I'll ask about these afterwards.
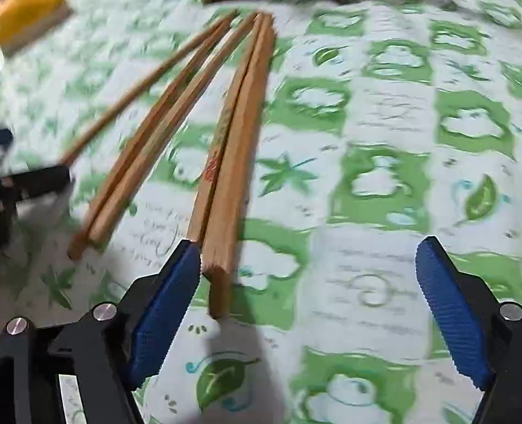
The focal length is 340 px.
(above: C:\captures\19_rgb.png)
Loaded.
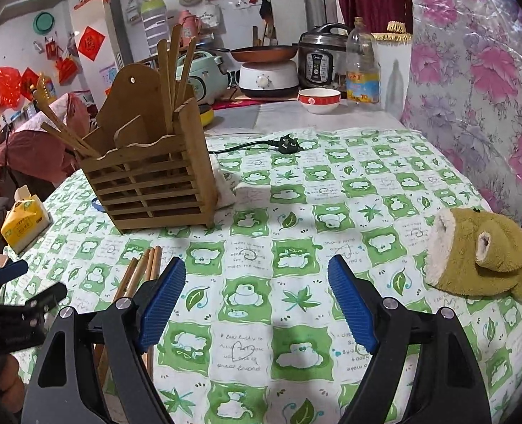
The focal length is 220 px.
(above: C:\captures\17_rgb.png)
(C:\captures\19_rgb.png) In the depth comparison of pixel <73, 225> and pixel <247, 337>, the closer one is pixel <247, 337>.
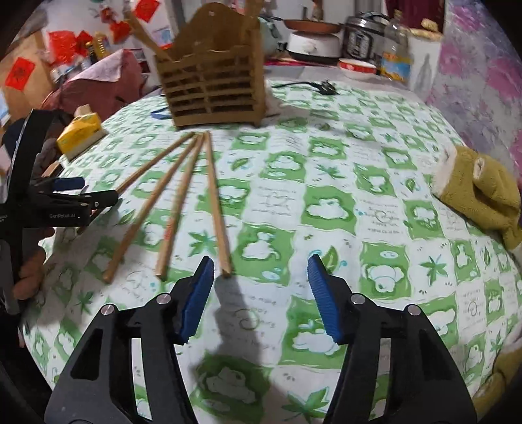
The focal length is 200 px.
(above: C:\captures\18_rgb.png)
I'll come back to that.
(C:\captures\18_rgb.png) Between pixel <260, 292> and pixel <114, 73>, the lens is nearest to pixel <260, 292>.
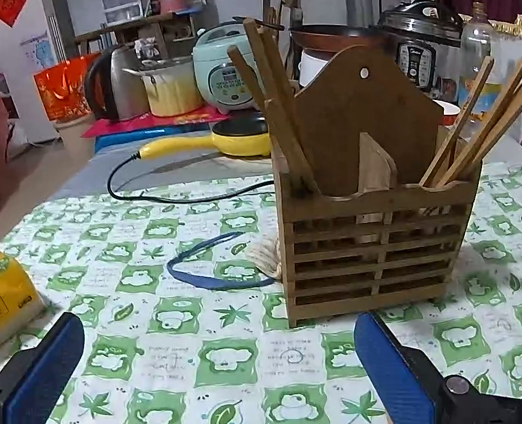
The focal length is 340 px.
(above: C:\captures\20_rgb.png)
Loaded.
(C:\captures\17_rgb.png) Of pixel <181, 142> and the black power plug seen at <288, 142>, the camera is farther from the black power plug seen at <288, 142>.
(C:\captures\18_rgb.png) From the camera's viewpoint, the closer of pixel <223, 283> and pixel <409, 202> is pixel <223, 283>.
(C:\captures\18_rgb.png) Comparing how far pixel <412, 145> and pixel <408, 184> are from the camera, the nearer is pixel <408, 184>.
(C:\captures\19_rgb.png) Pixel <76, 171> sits 185 mm from the camera.
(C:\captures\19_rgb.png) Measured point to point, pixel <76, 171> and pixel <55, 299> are 81 mm apart.
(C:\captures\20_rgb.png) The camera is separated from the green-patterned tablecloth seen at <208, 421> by 187 mm.
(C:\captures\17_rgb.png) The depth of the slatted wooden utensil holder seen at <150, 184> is 207 mm.
